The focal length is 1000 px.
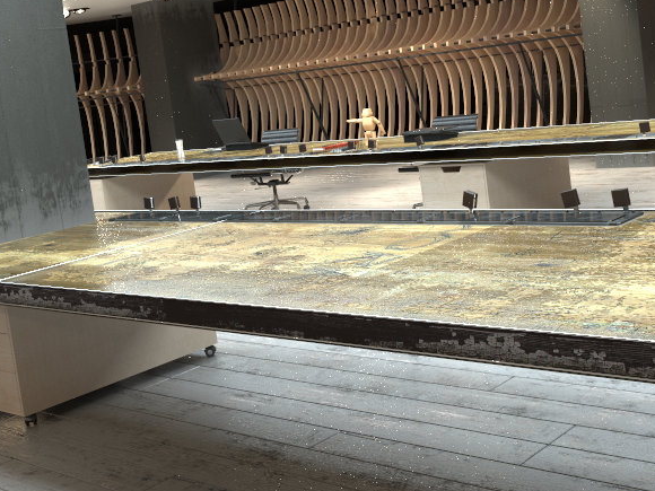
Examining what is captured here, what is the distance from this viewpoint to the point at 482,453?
11.7 ft

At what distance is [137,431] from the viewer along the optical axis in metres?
4.28

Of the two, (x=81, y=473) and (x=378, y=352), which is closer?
(x=81, y=473)

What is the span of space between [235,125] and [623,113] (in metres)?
4.02

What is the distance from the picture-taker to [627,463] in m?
3.32

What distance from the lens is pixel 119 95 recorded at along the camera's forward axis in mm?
15945

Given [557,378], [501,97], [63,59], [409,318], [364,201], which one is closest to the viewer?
[409,318]

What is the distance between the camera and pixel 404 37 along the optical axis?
13.2 meters

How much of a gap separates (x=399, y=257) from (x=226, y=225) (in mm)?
1487

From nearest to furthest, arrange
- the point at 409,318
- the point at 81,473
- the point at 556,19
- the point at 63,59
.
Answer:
1. the point at 409,318
2. the point at 81,473
3. the point at 63,59
4. the point at 556,19

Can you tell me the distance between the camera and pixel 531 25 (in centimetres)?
1176

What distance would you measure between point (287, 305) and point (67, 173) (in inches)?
110

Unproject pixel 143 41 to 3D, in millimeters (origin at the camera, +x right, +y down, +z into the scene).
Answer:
(-2811, -3125, 15138)

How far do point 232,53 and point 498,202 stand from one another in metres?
9.55

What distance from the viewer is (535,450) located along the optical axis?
3.52 m

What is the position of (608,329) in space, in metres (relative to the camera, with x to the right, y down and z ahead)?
(0.62, 0.18, 2.24)

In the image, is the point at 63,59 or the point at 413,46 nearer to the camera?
the point at 63,59

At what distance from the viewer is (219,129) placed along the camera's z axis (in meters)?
9.43

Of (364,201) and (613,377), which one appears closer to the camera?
(613,377)

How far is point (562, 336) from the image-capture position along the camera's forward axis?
2225mm

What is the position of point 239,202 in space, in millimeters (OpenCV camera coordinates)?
(-1021, -504, 11687)

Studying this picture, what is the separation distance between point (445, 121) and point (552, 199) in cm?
159

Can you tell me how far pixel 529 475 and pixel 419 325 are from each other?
1.09 metres
